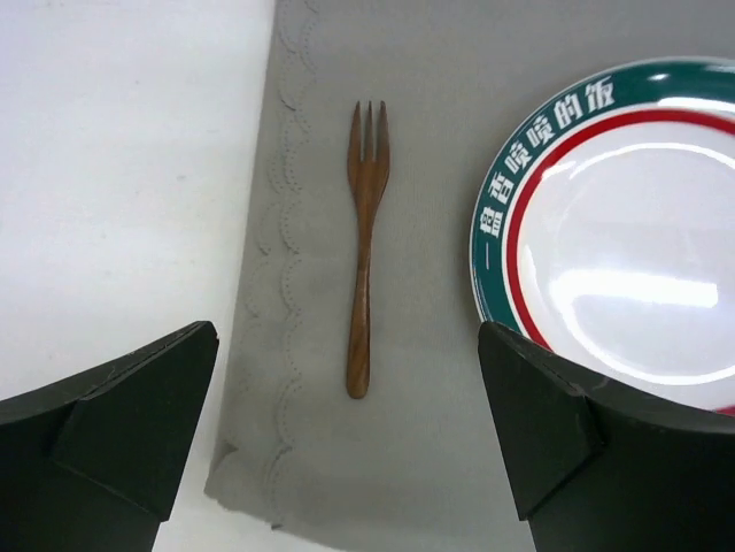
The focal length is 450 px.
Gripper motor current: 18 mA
depth of the point at (45, 204)
[m] Round it. Just the number.
0.29

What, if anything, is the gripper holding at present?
Nothing.

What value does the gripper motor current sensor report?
The gripper motor current sensor reports 18 mA.

How far is it from the point at (542, 174) over to the point at (267, 474) in m? Round it. Just the number.
0.21

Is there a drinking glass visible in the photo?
No, there is no drinking glass visible.

I'd like the distance from the camera to the green-and-red-rimmed plate at pixel (620, 229). [m] Round it. Just the number.
0.23

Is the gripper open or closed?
It is open.

In this picture, how far from the camera is the grey mat at pixel (425, 138) in m? Round it. Just the number.
0.25

